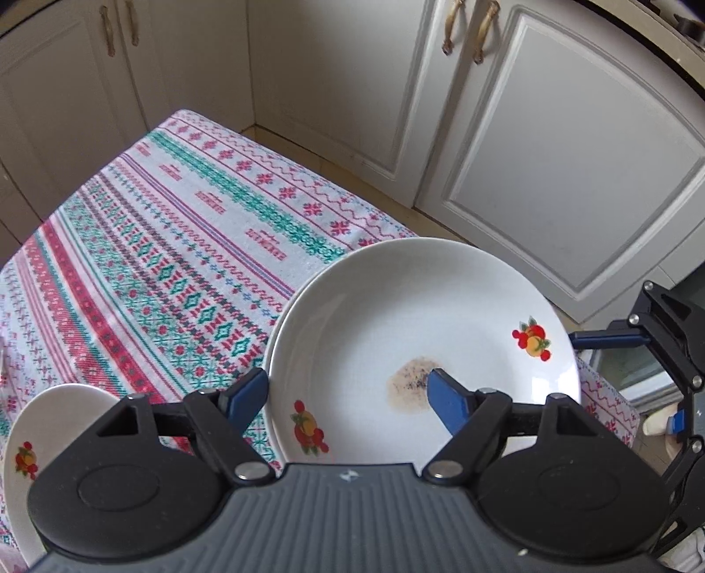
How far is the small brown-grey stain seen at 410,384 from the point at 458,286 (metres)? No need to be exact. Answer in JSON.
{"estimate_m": 0.07}
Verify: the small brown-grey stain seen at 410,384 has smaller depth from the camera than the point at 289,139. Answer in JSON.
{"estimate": true}
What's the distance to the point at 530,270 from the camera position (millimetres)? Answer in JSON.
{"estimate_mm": 782}
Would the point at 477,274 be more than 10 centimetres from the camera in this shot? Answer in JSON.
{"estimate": true}
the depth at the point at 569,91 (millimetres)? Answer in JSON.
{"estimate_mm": 402}
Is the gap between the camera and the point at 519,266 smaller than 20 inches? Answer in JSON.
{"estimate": false}
